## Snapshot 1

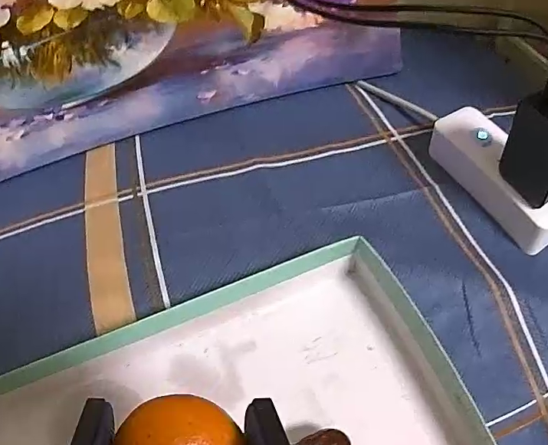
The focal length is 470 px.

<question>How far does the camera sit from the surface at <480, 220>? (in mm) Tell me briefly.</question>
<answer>Looks like 299 millimetres.</answer>
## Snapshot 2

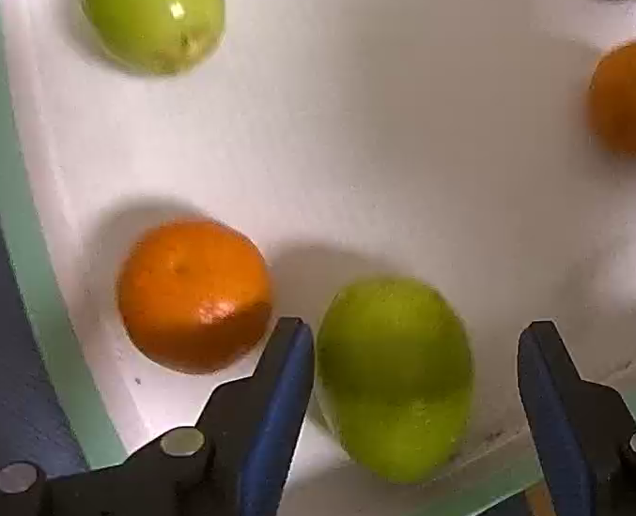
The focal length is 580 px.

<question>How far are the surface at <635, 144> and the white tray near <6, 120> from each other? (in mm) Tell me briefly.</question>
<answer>Looks like 177 millimetres.</answer>
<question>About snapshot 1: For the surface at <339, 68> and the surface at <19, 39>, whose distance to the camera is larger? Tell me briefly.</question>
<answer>The surface at <339, 68>, by depth.</answer>
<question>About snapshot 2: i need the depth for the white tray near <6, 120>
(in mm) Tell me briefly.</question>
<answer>Roughly 142 millimetres.</answer>
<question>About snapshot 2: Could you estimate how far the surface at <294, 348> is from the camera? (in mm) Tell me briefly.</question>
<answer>Looks like 109 millimetres.</answer>
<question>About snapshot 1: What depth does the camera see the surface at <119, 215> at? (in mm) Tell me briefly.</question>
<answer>Around 308 millimetres.</answer>
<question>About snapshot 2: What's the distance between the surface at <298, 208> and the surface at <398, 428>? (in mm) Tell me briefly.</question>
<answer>Best guess: 67 millimetres.</answer>
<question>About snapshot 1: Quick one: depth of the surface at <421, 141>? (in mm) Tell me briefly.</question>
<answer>350 millimetres, roughly.</answer>
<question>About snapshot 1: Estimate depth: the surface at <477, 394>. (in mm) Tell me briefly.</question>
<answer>About 222 millimetres.</answer>
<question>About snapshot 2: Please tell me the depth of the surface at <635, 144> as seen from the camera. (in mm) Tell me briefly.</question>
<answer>Its depth is about 141 millimetres.</answer>
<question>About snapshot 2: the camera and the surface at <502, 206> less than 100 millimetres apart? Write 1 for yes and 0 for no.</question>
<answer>0</answer>
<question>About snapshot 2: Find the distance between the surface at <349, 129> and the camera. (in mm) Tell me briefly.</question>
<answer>Approximately 159 millimetres.</answer>
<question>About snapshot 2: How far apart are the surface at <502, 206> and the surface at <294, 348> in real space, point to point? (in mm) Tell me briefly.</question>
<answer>It comes to 79 millimetres.</answer>
